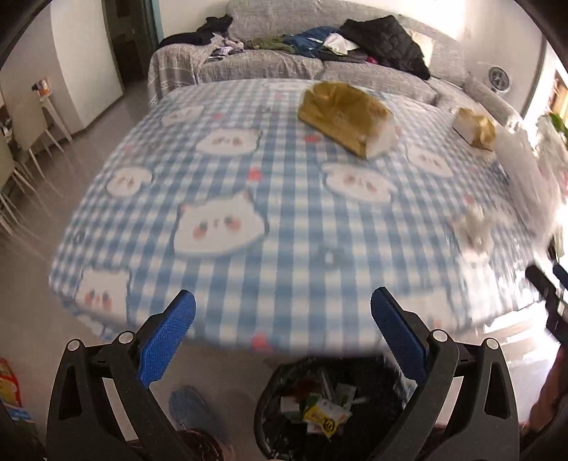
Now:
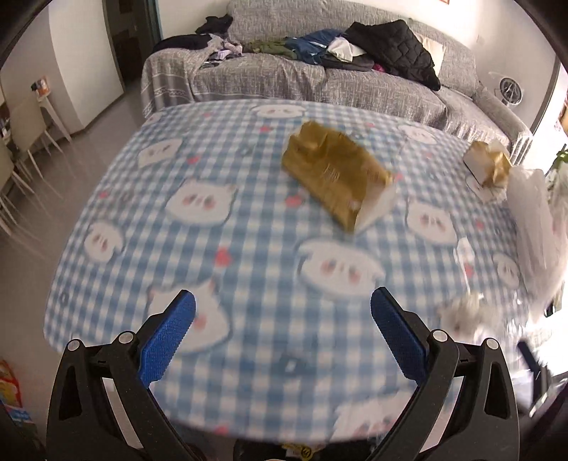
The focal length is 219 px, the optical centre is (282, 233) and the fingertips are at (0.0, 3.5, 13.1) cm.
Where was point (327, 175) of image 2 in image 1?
[338, 119]
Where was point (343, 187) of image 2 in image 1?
[352, 127]
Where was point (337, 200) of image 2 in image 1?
[348, 136]
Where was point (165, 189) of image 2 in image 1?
[194, 136]
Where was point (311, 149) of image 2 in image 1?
[324, 99]
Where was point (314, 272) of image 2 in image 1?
[337, 183]
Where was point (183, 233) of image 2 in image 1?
[214, 163]
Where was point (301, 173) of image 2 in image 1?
[316, 121]
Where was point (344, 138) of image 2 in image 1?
[350, 88]
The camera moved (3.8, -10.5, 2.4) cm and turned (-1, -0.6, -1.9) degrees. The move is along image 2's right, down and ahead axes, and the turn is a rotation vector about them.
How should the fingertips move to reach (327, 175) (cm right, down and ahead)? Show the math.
Match in image 1: (338, 119)
Lens distortion: too large to triangulate
Depth ≈ 27.8 cm
Right of the camera ≈ 6.0 cm
Down from the camera ≈ -7.6 cm
From the fingertips = (right, down, depth) - fingertips = (6.0, -7.6, 27.8) - (0.0, 3.5, 13.1) = (6.0, -11.1, 14.7) cm
Would the fingertips close on that exact spot? no
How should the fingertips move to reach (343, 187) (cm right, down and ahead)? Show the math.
Match in image 1: (352, 127)
Lens distortion: too large to triangulate
Depth ≈ 26.4 cm
Right of the camera ≈ 7.8 cm
Down from the camera ≈ -5.7 cm
From the fingertips = (right, down, depth) - fingertips = (7.8, -5.7, 26.4) - (0.0, 3.5, 13.1) = (7.8, -9.2, 13.3) cm
Would the fingertips close on that exact spot? no
